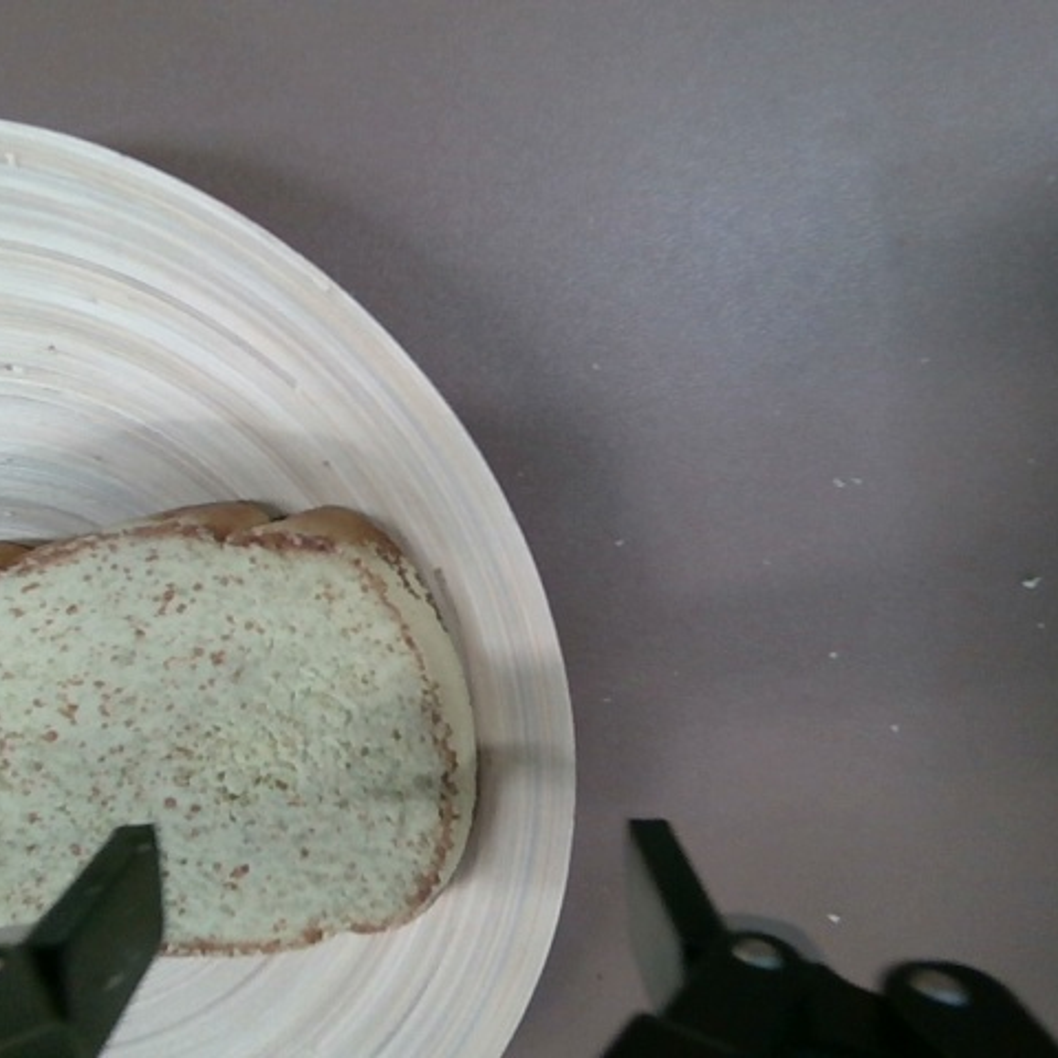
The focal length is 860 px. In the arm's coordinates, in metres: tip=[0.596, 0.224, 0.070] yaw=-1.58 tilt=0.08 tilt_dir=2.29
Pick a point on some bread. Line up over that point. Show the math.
Bread: at (232, 677)
Spot straight below the gripper: (408, 774)
Gap right in the picture ≈ -0.041 m
Gap up in the picture ≈ 0.021 m
Picture right, in the arm's axes = (cos(yaw), sin(yaw)) = (cos(-1.58), sin(-1.58)) = (-0.009, -1.000)
Picture up, in the arm's axes = (-sin(yaw), cos(yaw)) = (1.000, -0.009)
Move = gap right × picture right + gap up × picture up = -0.041 × (-0.009, -1.000) + 0.021 × (1.000, -0.009) = (0.021, 0.041) m
Target = tip + move = (0.596, 0.224) + (0.021, 0.041) = (0.617, 0.265) m
Length of the move = √(0.021² + 0.041²) = 0.046 m
Lined up to begin with (within 0.02 m)? 0.046 ≥ 0.02, so no
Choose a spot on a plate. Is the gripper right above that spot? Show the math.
Plate: at (12, 331)
Spot straight below the gripper: (408, 774)
Gap right in the picture ≈ -0.095 m
Gap up in the picture ≈ 0.100 m
Picture right, in the arm's axes = (cos(yaw), sin(yaw)) = (cos(-1.58), sin(-1.58)) = (-0.009, -1.000)
Picture up, in the arm's axes = (-sin(yaw), cos(yaw)) = (1.000, -0.009)
Move = gap right × picture right + gap up × picture up = -0.095 × (-0.009, -1.000) + 0.100 × (1.000, -0.009) = (0.101, 0.094) m
Target = tip + move = (0.596, 0.224) + (0.101, 0.094) = (0.697, 0.318) m
Length of the move = √(0.101² + 0.094²) = 0.138 m
Lined up (within 0.02 m)? 0.138 ≥ 0.02, so no
